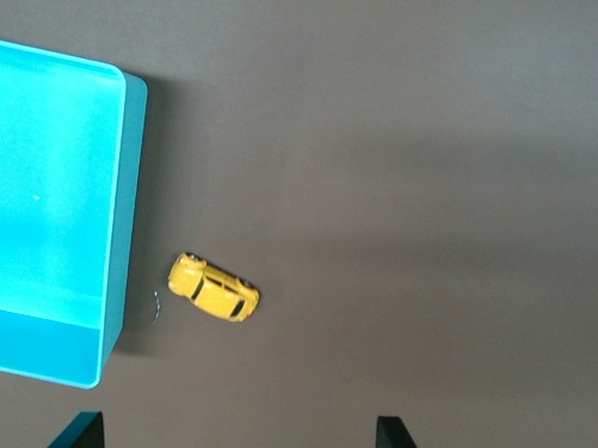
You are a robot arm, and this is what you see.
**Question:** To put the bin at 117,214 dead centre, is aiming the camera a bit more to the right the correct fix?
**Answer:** no

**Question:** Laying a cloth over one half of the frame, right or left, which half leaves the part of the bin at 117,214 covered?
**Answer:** left

